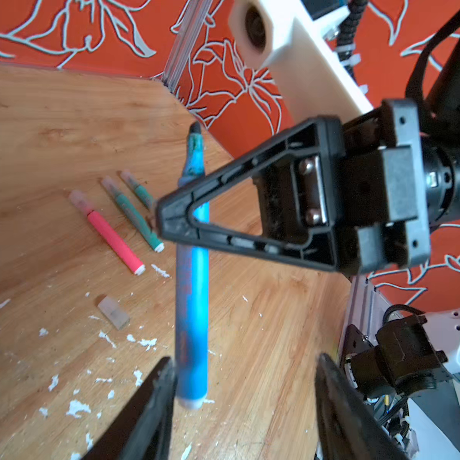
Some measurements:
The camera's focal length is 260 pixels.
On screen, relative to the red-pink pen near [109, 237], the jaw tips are lower.
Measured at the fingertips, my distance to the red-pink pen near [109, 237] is 29 cm.
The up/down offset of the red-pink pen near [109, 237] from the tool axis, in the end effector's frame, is 8 cm down.
